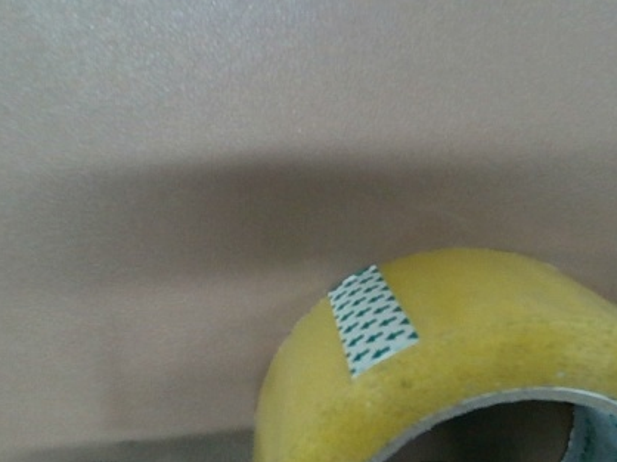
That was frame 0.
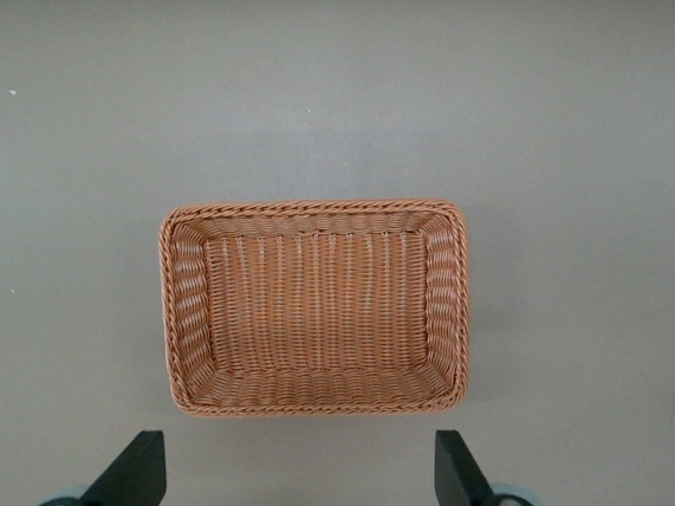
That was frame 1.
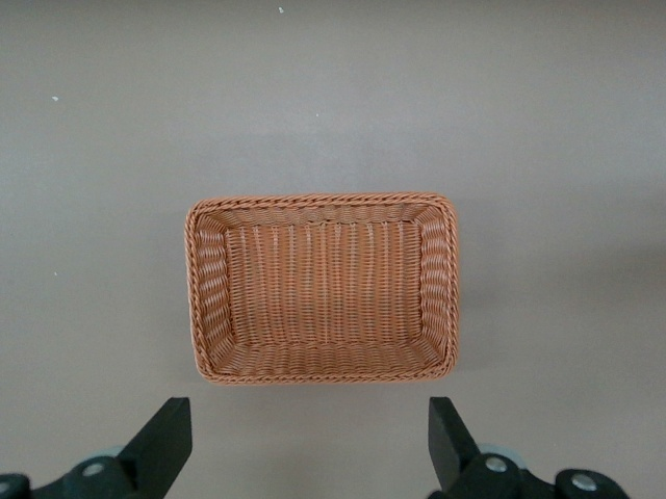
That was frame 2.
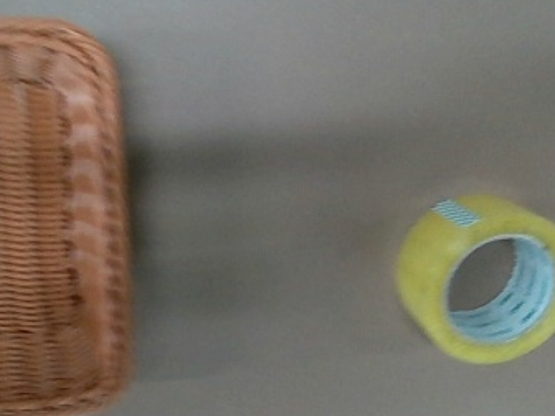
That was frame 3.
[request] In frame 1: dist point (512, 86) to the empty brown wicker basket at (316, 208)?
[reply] That's roughly 11.2 inches.
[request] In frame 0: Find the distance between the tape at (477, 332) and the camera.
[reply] It's about 4.1 inches away.
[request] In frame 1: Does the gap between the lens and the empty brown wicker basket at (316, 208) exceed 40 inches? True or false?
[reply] false
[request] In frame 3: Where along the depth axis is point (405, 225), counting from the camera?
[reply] 18.8 inches, roughly.
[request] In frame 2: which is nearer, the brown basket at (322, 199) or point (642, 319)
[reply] the brown basket at (322, 199)
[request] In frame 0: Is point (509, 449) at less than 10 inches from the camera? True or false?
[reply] true
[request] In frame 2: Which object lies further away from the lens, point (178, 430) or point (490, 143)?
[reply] Point (490, 143) sits farther back.
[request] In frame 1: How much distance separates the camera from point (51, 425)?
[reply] Around 23.0 inches.
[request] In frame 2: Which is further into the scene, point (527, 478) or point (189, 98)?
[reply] Point (189, 98) is deeper.
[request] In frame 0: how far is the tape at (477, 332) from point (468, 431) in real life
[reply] roughly 2.6 inches
